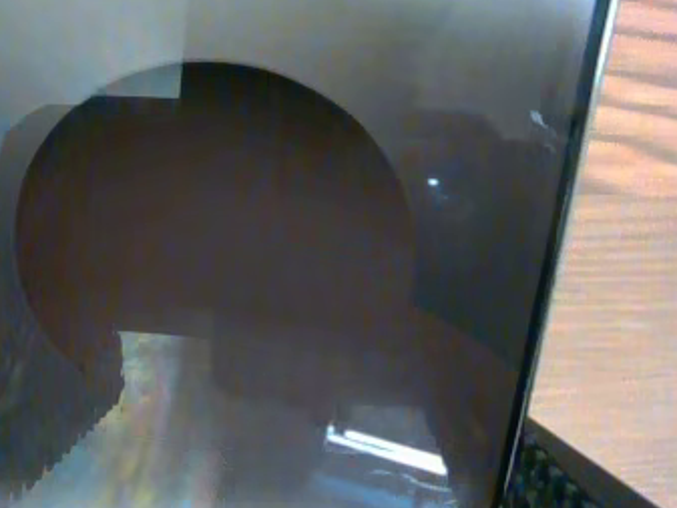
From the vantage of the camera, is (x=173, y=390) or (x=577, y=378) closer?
(x=173, y=390)

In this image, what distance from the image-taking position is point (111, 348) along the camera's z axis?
7.8cm

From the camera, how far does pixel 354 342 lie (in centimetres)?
8.3

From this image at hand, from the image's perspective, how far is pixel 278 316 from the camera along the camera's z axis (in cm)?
8.0

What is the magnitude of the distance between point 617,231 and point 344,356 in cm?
22.1

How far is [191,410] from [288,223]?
0.092 ft

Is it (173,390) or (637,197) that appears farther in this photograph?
(637,197)

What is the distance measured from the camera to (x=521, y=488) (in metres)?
0.088

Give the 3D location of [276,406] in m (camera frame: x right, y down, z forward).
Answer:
(-0.008, 0.020, 0.085)

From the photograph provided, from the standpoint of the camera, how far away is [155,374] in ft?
0.263

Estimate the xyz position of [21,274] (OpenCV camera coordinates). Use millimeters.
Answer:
(-37, 2, 72)

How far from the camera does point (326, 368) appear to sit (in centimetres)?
8.4

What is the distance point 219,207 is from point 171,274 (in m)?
0.010

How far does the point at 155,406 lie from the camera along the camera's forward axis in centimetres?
8.2

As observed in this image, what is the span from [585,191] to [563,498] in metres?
0.207

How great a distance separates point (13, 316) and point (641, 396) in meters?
0.278

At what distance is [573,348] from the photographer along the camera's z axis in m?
0.277

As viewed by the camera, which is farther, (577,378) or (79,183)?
(577,378)

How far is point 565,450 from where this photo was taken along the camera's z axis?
0.280 ft

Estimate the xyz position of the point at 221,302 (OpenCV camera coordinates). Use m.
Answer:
(-0.014, 0.006, 0.078)

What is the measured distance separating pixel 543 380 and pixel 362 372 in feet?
0.680
